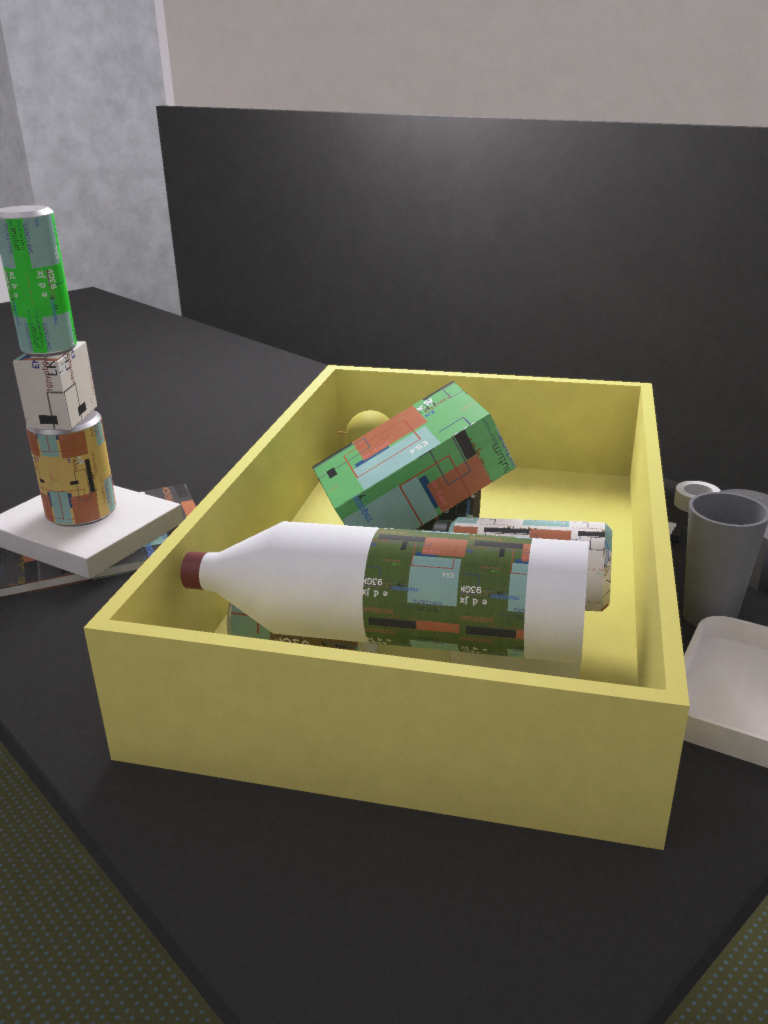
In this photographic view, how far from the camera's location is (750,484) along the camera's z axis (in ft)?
4.132

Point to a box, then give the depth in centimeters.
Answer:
[56, 388], 84.8 centimeters

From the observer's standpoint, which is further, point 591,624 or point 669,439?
point 669,439

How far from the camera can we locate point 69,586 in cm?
88.1

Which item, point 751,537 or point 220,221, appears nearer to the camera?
point 751,537

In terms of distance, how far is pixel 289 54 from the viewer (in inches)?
190.06

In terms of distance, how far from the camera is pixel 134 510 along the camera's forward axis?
952mm

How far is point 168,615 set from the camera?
2.310ft

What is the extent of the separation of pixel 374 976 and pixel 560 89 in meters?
4.177

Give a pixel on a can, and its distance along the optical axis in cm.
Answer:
(73, 472), 89.1 cm

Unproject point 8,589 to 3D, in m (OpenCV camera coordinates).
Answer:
(-0.371, 0.077, 0.864)

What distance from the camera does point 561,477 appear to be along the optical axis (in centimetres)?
108.5

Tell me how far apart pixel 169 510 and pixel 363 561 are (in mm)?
391

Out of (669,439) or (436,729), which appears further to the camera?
(669,439)

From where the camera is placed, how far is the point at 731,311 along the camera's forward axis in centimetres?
119.7

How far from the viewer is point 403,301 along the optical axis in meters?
1.666

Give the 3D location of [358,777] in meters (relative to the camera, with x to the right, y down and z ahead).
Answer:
(-0.018, 0.185, 0.609)

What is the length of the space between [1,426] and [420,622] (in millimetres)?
907

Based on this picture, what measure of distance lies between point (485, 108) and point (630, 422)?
3675 millimetres
